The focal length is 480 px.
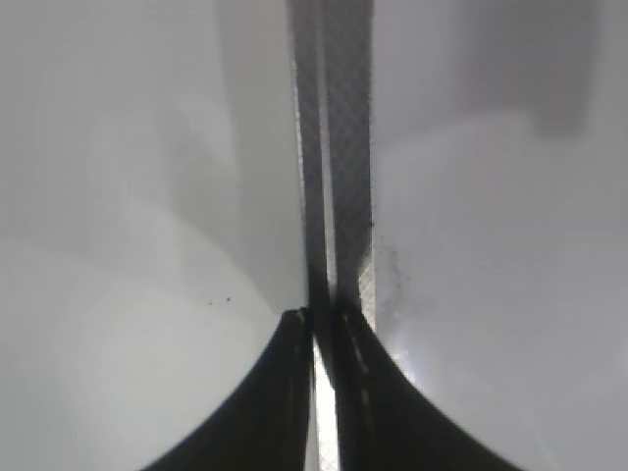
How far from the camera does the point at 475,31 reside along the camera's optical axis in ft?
0.460

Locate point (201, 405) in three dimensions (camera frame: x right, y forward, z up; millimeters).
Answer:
(-42, 181, -69)

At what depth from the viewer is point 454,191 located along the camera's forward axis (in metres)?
0.156

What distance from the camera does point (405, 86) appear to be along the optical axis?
0.144 meters

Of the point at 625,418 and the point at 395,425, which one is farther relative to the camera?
the point at 625,418

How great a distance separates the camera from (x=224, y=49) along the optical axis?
0.140 metres

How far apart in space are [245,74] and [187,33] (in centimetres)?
1.9

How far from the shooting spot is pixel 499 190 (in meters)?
0.157

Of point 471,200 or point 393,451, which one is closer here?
point 393,451

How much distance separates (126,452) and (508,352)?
15.1 cm

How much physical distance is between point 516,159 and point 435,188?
27 mm

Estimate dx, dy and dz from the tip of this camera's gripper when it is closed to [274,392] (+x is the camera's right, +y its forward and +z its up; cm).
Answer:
(-0.9, -3.8, 0.6)

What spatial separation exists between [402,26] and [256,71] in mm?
44

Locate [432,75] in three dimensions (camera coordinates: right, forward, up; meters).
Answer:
(0.035, 0.144, 0.043)

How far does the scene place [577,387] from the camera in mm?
176

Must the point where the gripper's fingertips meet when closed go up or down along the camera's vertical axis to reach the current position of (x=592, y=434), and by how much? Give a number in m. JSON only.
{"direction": "down", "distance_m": 0.045}

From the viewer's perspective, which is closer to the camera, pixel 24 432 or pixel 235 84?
pixel 235 84

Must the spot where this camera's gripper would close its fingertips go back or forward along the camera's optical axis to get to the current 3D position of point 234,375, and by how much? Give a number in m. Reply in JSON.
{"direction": "forward", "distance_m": 0.056}

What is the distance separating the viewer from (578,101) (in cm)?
14.8

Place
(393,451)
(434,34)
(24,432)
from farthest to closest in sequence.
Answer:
(24,432)
(434,34)
(393,451)

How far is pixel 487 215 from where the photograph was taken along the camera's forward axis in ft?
0.523

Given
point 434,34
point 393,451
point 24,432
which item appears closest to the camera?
point 393,451

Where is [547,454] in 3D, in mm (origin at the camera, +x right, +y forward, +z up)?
(89, 186, -90)

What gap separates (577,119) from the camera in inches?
5.90

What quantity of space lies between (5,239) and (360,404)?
0.143m

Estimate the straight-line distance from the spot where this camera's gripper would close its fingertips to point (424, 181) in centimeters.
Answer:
6.7
